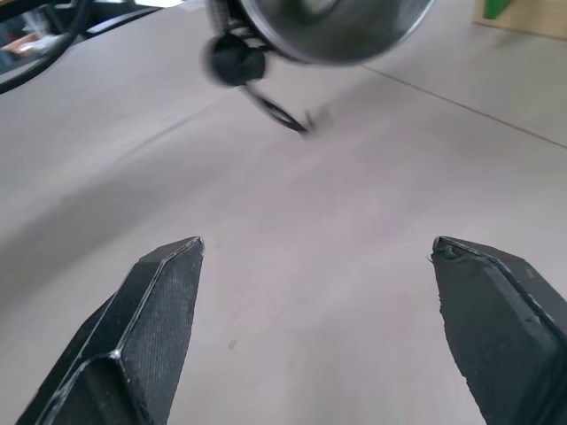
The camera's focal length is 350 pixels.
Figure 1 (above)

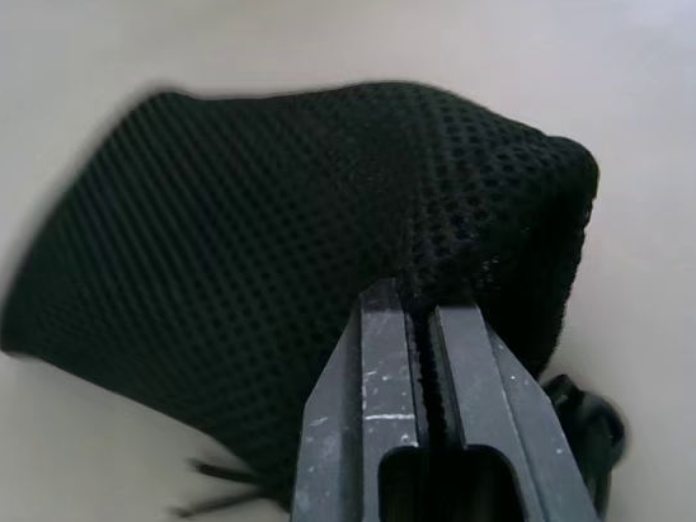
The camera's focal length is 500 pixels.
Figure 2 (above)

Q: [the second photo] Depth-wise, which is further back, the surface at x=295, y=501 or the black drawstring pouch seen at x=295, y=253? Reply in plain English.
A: The black drawstring pouch seen at x=295, y=253 is the farther one.
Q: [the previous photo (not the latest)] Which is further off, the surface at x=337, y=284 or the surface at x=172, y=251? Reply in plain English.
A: The surface at x=337, y=284 is more distant.
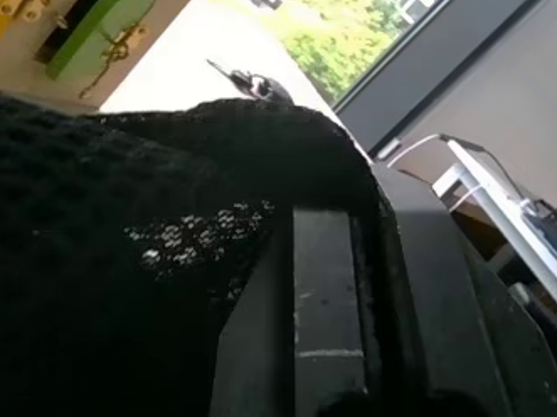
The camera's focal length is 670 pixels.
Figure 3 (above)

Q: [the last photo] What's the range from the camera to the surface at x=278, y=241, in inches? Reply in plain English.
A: Maybe 3.1 in.
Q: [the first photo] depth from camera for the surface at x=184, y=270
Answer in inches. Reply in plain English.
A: 3.4 in.
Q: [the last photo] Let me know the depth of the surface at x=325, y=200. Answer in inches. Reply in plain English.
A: Around 3.4 in.
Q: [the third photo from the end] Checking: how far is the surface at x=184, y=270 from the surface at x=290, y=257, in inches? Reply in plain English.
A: Straight line: 3.4 in.
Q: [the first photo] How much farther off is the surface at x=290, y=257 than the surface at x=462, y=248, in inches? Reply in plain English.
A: Just about 3.3 in.
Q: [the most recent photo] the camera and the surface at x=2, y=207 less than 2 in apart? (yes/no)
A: no
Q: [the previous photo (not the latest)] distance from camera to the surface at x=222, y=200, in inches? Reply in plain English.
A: Depth: 5.1 in.
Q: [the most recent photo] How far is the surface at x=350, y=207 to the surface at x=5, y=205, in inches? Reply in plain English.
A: Best guess: 1.8 in.
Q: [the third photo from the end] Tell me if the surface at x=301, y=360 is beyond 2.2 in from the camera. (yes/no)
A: yes
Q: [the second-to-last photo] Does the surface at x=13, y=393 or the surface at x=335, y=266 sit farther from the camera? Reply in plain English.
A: The surface at x=13, y=393 is further.
